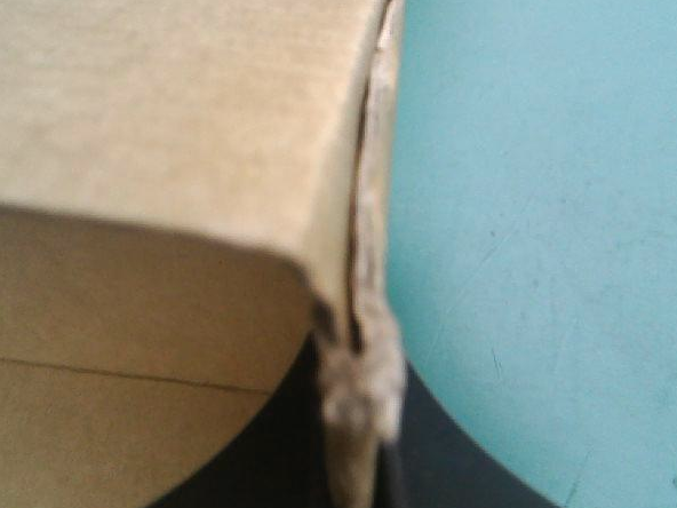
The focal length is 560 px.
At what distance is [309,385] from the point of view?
96 mm

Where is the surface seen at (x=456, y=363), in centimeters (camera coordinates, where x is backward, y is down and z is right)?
(-22.6, 4.3, 4.7)

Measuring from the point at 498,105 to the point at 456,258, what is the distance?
2.81 inches

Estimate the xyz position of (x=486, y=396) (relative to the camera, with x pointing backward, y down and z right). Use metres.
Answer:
(-0.222, 0.055, 0.057)

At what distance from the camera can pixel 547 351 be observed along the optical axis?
22.2 centimetres

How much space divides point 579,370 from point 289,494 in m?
0.182

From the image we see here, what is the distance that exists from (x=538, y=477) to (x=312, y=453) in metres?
0.168

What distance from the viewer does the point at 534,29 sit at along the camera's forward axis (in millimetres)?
252

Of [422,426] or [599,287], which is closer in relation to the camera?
[422,426]

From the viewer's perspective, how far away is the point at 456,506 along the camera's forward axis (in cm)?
6.4

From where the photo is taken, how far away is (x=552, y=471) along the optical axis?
0.701 ft

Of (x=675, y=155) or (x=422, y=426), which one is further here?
(x=675, y=155)

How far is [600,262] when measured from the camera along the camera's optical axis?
0.226m

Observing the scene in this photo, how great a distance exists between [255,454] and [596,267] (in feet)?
0.620

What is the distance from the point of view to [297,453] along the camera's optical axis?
0.249 ft

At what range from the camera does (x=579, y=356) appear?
0.220 metres

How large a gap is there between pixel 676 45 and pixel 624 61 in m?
0.023

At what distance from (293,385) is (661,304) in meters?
0.181

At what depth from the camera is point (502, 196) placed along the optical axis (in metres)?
0.237

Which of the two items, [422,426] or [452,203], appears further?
[452,203]

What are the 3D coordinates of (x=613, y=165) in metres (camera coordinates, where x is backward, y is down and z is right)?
(-0.233, -0.037, 0.114)
